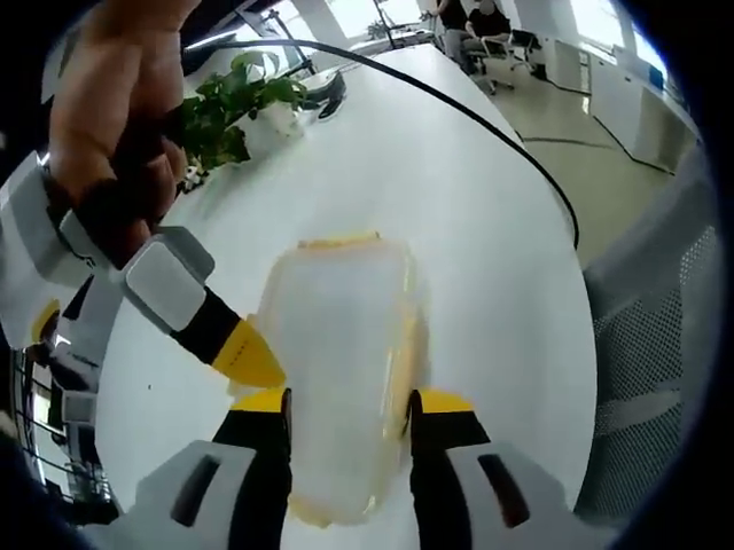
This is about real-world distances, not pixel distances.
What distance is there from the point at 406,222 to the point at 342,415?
0.196 m

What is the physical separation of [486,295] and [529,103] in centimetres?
273.8

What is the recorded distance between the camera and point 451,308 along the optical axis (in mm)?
187

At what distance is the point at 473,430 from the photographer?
6.7 centimetres

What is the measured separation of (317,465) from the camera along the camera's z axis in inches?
6.07

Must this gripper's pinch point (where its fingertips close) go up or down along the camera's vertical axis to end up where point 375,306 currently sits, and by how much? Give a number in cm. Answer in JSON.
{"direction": "up", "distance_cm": 2.5}

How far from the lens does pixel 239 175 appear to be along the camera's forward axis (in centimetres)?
55.7

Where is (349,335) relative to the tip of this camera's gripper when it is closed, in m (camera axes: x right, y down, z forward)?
(-0.009, 0.000, 0.085)

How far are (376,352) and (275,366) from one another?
0.105 metres

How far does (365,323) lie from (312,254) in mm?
113

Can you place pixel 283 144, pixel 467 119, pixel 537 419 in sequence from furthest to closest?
pixel 283 144 > pixel 467 119 > pixel 537 419

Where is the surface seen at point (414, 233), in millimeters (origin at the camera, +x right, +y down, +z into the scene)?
(52, -45, 239)

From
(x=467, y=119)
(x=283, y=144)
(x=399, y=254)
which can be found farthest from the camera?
(x=283, y=144)

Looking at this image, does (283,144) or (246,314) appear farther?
(283,144)

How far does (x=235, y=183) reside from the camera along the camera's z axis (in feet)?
1.748

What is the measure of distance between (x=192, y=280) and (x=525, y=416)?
20.5 cm

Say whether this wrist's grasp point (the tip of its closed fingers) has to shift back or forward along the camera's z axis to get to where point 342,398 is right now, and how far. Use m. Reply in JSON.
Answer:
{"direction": "forward", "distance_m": 0.056}

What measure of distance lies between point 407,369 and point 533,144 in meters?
1.970

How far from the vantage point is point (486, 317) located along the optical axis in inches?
6.72

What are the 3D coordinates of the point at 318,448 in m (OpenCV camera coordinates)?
(-0.037, 0.141, 0.163)

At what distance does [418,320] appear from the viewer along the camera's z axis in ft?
0.634

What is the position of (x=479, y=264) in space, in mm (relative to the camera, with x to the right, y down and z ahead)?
(103, -12, 195)

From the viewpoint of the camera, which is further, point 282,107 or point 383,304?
point 282,107

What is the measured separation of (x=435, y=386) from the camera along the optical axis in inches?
6.34

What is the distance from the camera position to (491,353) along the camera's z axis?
15.6 cm

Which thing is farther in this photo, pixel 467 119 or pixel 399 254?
pixel 467 119

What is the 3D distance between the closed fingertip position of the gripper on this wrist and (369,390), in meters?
0.065
